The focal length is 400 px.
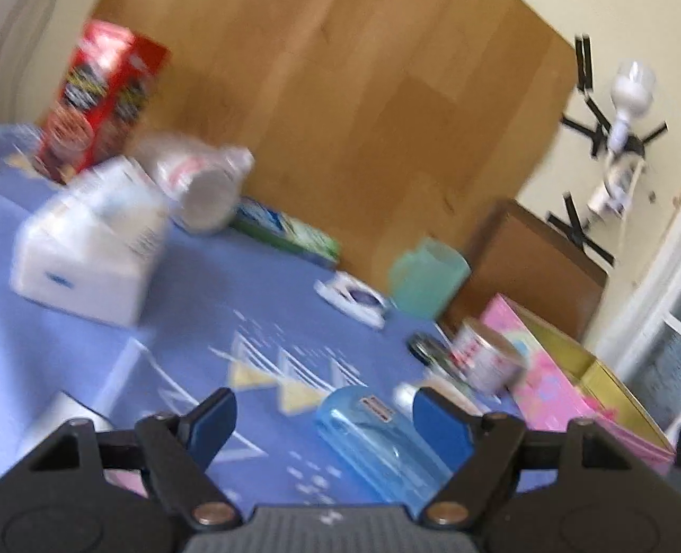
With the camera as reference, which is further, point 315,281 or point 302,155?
point 302,155

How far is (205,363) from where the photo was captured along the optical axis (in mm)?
237

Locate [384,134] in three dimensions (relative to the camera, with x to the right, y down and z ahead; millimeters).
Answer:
(65, -208, 554)

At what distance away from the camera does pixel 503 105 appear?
546mm

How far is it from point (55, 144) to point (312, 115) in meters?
0.346

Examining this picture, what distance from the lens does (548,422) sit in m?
0.367

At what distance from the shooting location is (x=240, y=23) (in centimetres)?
46.8

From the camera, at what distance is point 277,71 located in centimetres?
50.5

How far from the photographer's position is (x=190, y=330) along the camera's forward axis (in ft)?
0.850

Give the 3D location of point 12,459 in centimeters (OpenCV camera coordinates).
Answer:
(-13.1, 7.0, 10.4)

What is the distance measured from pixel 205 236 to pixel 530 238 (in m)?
0.506

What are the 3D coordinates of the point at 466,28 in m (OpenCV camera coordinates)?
(0.191, -0.378, 0.495)

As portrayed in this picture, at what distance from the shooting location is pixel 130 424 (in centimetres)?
16.0

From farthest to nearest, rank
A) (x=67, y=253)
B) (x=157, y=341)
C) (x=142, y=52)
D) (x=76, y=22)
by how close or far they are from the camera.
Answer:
(x=76, y=22) → (x=142, y=52) → (x=157, y=341) → (x=67, y=253)

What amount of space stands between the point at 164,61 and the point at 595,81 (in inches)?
27.07

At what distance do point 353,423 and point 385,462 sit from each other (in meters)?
0.030

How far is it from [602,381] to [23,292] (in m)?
0.837

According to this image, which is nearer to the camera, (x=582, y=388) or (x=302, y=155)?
(x=302, y=155)

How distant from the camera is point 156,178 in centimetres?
40.0

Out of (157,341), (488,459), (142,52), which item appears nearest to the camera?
(488,459)

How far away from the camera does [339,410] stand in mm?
228

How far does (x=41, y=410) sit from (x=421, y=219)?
564 millimetres

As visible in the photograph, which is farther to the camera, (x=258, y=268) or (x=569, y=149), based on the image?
(x=569, y=149)
